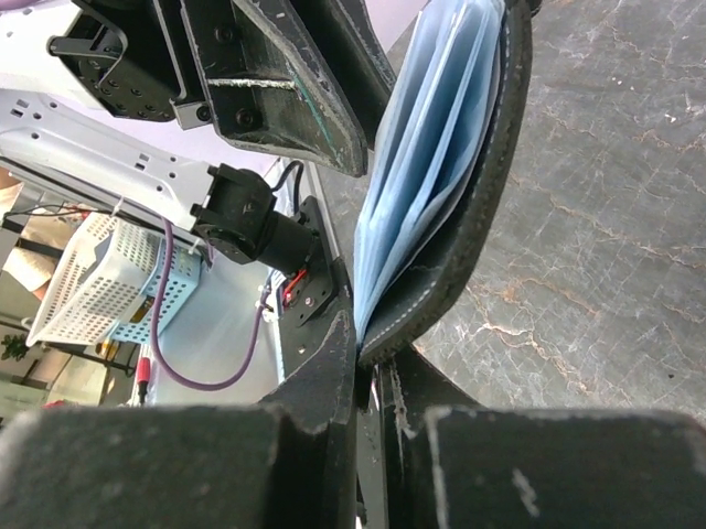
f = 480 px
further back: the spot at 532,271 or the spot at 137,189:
The spot at 137,189
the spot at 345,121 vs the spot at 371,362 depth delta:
3.4cm
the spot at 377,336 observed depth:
10.3cm
